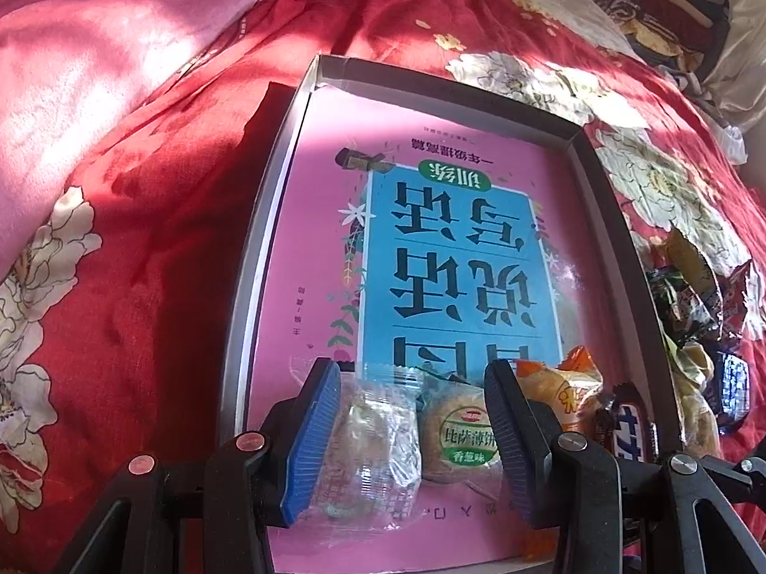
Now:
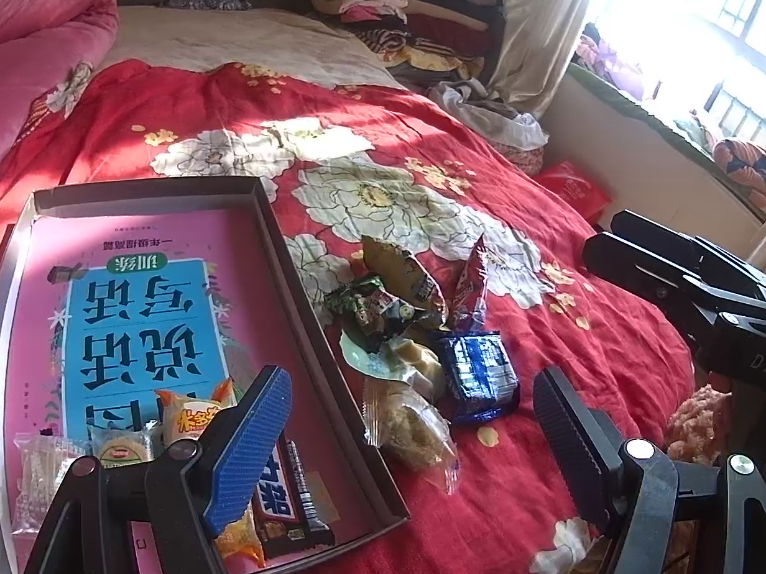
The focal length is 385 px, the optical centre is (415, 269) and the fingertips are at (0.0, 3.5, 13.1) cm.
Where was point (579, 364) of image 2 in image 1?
out of view
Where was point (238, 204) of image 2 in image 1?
[554, 146]
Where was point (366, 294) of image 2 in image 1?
[677, 288]
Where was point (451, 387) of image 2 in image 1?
[711, 397]
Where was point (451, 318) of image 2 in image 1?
[723, 334]
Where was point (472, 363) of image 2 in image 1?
[730, 381]
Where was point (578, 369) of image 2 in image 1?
out of view
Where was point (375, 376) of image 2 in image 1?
[684, 374]
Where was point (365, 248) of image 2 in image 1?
[672, 239]
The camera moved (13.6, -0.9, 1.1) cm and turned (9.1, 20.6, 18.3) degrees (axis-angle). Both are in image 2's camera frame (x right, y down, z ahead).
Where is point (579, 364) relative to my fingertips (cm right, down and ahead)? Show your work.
In image 1: out of view, so can't triangulate
Depth by eye ≈ 31.7 cm
Right of the camera ≈ 14.7 cm
Down from the camera ≈ 8.5 cm
From the fingertips = (right, down, depth) - fingertips = (14.7, 8.5, 31.7) - (0.0, 3.5, 13.1) = (14.7, 5.0, 18.6) cm
Is that point where the fingertips would close? no
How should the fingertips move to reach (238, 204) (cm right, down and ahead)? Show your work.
In image 1: (554, 146)
Lens distortion: too large to triangulate
Depth by eye ≈ 31.9 cm
Right of the camera ≈ -16.1 cm
Down from the camera ≈ -5.9 cm
From the fingertips = (right, down, depth) - fingertips = (-16.1, -5.9, 31.9) - (0.0, 3.5, 13.1) = (-16.1, -9.4, 18.8) cm
Is that point where the fingertips would close? no
